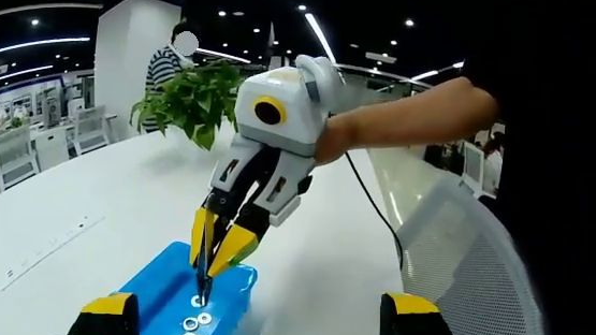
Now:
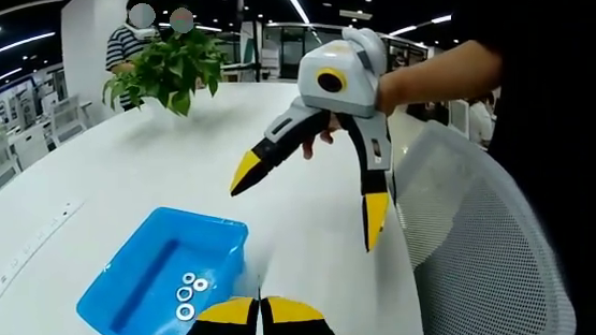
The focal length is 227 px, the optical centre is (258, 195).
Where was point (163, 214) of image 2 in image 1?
[179, 248]
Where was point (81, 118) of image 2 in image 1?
[104, 129]
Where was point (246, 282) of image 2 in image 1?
[250, 322]
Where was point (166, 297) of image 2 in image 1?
[173, 325]
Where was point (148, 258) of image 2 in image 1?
[160, 286]
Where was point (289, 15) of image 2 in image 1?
[316, 53]
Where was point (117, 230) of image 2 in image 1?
[132, 253]
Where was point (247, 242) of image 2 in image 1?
[255, 285]
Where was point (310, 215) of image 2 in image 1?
[317, 264]
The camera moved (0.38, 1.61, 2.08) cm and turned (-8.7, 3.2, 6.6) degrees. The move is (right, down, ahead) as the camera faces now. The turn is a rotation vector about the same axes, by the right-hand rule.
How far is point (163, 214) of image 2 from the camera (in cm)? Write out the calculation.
Match in image 1: (179, 248)
Lens distortion: too large to triangulate
Depth by eye ≈ 26.2 cm
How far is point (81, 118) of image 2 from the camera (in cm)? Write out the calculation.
Match in image 1: (104, 129)
Lens distortion: too large to triangulate
Depth by eye ≈ 203.4 cm
